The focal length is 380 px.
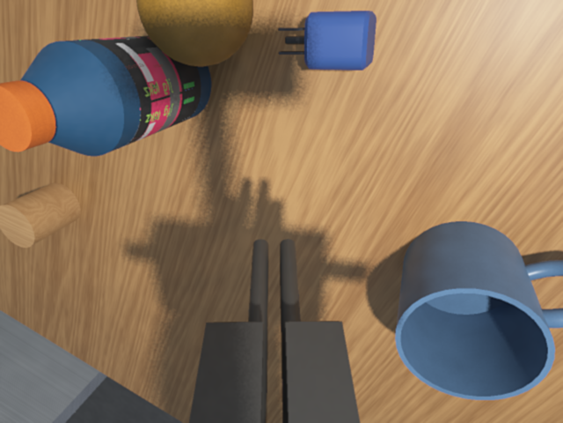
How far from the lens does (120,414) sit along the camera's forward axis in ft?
7.36

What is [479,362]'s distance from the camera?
0.804ft

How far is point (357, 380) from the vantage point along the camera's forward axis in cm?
35.8

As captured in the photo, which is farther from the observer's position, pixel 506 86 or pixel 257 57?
pixel 257 57

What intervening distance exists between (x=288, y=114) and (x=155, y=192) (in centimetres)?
14.7

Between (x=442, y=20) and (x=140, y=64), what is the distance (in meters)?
0.17

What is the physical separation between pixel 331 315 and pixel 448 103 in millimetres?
195

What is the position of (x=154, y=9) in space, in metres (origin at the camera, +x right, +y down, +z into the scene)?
(-0.067, -0.106, 0.202)

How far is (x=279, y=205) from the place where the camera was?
305 mm

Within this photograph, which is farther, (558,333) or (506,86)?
(558,333)

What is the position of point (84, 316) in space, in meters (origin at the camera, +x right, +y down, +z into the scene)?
(-0.236, 0.126, 0.462)

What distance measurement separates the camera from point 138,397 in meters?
2.10

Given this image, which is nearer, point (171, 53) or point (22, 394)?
point (171, 53)

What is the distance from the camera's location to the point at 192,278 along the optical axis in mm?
373

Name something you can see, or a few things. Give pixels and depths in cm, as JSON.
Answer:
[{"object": "mug", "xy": [474, 325], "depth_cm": 27.5}, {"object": "ball", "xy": [197, 27], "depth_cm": 20.4}, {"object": "bottle", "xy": [99, 95], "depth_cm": 19.1}, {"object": "plug", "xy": [336, 40], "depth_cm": 20.5}, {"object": "cylinder", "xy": [39, 214], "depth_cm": 34.3}]

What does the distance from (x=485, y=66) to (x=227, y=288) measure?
0.885 feet

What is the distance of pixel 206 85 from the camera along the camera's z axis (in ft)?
0.90

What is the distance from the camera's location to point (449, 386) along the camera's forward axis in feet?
0.76
